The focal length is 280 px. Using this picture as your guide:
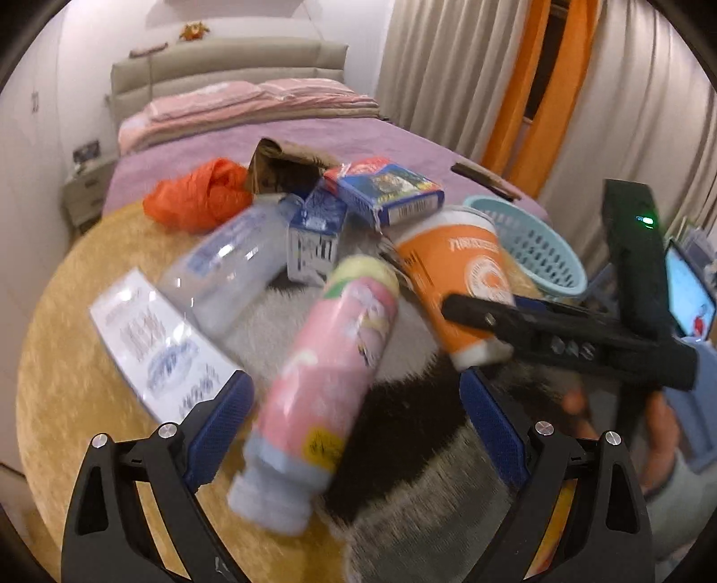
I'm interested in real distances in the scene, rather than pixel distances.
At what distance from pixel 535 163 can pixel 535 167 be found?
1.17 inches

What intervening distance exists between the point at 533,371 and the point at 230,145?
4.056 feet

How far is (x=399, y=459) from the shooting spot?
131 mm

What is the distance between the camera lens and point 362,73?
207.9 centimetres

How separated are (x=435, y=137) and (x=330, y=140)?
1386 millimetres

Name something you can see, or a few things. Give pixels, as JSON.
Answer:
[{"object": "clear plastic bottle", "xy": [233, 264]}, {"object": "round yellow rug", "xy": [67, 359]}, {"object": "blue carton", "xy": [386, 188]}, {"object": "pink drink bottle", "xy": [332, 372]}, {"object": "brown paper bag", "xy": [282, 166]}, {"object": "white leaflet", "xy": [153, 345]}]

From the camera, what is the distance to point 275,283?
197 millimetres

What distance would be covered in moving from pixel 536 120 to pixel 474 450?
83.15 inches

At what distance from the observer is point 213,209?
0.234 meters

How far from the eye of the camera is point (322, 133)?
116.6 centimetres

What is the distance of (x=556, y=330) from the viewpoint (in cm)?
8.7

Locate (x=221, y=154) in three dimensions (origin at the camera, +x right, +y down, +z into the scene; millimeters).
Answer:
(-531, -552, 862)

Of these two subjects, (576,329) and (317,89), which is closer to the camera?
(576,329)

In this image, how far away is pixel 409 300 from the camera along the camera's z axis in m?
0.208

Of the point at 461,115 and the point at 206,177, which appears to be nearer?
the point at 206,177

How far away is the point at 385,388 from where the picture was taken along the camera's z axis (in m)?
0.158

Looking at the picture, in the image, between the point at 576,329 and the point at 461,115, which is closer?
the point at 576,329

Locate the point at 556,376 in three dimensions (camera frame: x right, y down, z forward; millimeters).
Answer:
(154, 62, 169)
